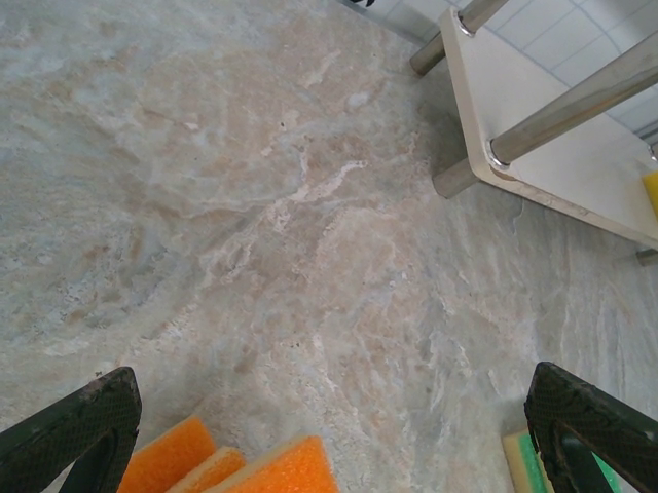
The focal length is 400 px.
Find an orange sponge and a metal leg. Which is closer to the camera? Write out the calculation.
Orange sponge: at (162, 462), depth: about 17.5 cm
Metal leg: at (453, 180), depth: about 37.5 cm
Compare the depths: 17.5 < 37.5
Answer: orange sponge
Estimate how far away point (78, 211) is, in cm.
21.0
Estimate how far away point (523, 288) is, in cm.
41.7
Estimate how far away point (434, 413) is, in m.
0.293
